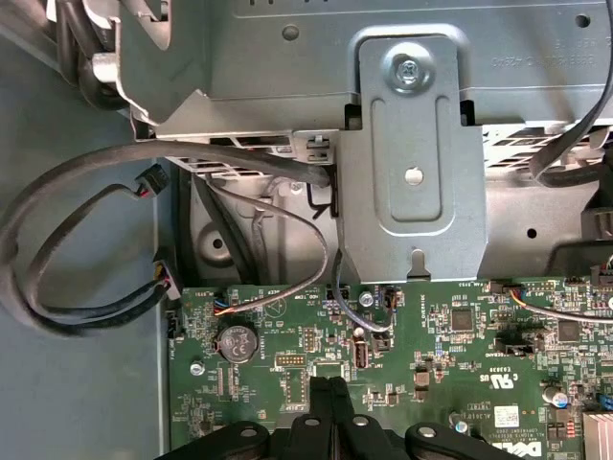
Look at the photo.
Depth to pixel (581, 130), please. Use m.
around 0.123m
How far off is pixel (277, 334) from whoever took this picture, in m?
around 0.209m
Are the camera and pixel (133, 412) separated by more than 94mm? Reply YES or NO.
YES
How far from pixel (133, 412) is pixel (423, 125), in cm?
around 17.7cm
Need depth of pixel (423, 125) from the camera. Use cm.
around 12.8cm
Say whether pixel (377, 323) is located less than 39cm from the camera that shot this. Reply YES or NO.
YES
